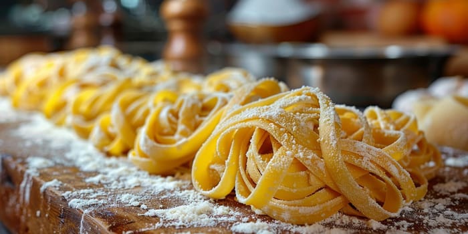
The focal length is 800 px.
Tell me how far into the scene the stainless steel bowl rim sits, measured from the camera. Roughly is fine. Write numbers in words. Eighty-two centimetres
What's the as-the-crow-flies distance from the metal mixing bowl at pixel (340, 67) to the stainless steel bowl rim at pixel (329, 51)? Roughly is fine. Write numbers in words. Five centimetres
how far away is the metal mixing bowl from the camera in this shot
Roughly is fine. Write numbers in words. Seventy-eight centimetres
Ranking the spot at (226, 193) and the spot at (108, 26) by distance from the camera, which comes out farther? The spot at (108, 26)
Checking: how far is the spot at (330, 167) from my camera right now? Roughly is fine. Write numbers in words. Forty-six centimetres
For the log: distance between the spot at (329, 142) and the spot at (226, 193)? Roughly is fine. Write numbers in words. Seven centimetres
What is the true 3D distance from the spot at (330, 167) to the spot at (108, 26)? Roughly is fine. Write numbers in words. Sixty-three centimetres
